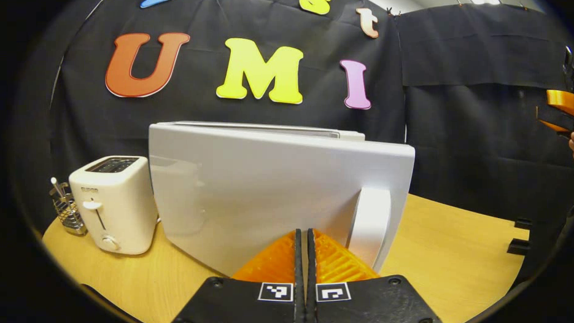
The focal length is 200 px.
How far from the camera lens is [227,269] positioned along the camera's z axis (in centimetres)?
20.7

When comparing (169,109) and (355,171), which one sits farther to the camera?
(169,109)

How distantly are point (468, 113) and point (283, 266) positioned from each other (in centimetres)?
110.5

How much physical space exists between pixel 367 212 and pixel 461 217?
1.806ft

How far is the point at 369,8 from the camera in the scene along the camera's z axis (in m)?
0.804

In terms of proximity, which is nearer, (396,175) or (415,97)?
(396,175)

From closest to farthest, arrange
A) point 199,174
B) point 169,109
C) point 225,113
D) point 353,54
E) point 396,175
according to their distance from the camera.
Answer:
1. point 396,175
2. point 199,174
3. point 169,109
4. point 225,113
5. point 353,54

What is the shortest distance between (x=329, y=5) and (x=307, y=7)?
0.532 feet

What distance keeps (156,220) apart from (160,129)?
0.269 meters

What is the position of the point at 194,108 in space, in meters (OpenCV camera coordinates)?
(-0.316, -0.195, 0.590)

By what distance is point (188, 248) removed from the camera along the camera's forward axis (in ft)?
0.755

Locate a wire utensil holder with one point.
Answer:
(65,209)

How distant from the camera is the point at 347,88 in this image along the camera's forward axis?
0.808m

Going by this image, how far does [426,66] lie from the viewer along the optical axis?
2.582ft

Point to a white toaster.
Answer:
[112, 202]

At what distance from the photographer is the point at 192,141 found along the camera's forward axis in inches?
6.79

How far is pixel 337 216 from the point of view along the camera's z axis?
13.7 cm

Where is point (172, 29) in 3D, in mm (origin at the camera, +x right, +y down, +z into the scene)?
(-450, -533, 470)

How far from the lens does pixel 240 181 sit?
0.159m
